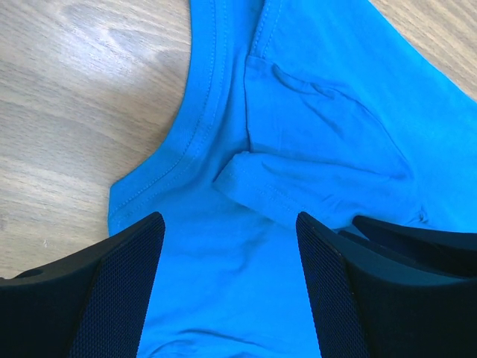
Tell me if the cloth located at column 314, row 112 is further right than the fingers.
yes

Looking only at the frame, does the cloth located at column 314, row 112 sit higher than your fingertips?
Yes.

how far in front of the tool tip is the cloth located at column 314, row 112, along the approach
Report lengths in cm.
Something like 9.4cm.

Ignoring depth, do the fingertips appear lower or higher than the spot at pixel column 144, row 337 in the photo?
In the photo, the fingertips appear higher than the spot at pixel column 144, row 337.

